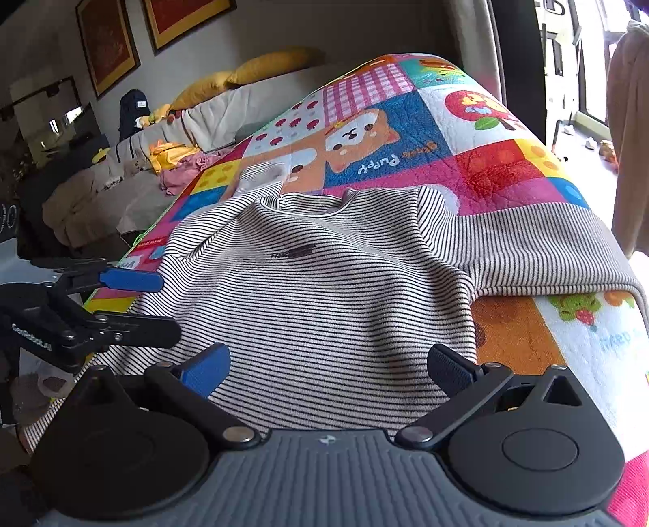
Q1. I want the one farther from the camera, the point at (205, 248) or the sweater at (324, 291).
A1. point at (205, 248)

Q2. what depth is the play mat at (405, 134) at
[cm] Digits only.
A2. 42.5

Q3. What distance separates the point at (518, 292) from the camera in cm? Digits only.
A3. 20.1

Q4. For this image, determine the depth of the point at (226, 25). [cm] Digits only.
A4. 119.6

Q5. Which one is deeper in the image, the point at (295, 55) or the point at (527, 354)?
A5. point at (295, 55)

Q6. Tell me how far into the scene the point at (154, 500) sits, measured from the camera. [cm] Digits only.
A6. 3.4

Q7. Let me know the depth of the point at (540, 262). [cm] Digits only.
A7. 19.7

